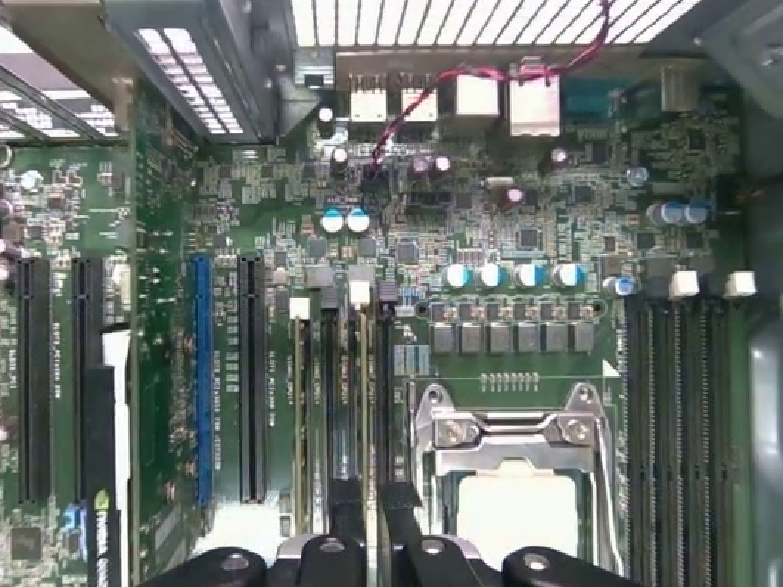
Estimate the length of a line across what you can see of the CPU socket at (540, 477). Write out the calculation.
Actual span ~ 7.2 cm
Edge pixels: (415, 477), (611, 477)
Span in pixels = 611 - 415 = 196 px
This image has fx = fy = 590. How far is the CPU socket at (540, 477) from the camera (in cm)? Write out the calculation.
Depth = focal length * actual span / span in pixels = 590 * 7.2 / 196 = 21.7 cm
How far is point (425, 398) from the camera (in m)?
0.217
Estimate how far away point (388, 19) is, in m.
0.166
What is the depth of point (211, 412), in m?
0.220
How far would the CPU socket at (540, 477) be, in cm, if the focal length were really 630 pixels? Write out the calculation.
Depth = focal length * actual span / span in pixels = 630 * 7.2 / 196 = 23.1 cm
